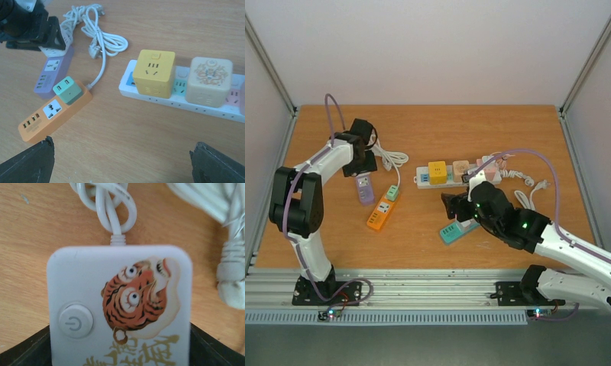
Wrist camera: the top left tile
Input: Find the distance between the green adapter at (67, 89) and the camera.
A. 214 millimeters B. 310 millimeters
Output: B
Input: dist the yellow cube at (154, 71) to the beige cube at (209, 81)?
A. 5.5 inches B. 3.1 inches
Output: B
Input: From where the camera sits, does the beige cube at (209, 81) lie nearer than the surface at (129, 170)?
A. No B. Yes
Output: B
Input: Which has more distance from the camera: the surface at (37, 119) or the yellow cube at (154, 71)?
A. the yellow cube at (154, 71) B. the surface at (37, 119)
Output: B
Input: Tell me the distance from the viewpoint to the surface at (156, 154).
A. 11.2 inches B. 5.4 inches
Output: A
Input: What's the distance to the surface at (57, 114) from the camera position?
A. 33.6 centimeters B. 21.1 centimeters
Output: A
